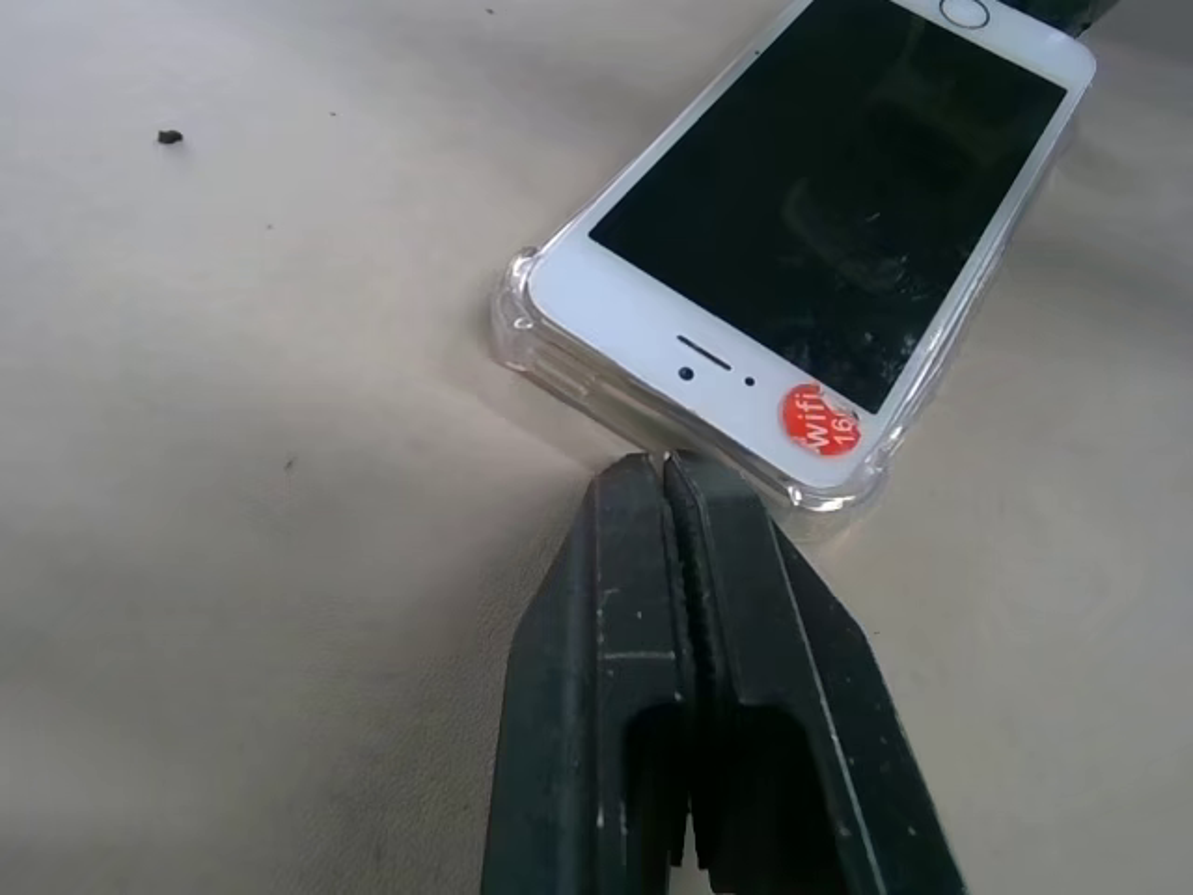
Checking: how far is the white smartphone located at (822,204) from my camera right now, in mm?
The depth is 120 millimetres.
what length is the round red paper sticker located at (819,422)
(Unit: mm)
12 millimetres, roughly.
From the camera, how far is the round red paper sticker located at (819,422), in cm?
About 10.1 centimetres.
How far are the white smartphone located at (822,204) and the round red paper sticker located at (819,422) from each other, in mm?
Somewhere around 42 millimetres.
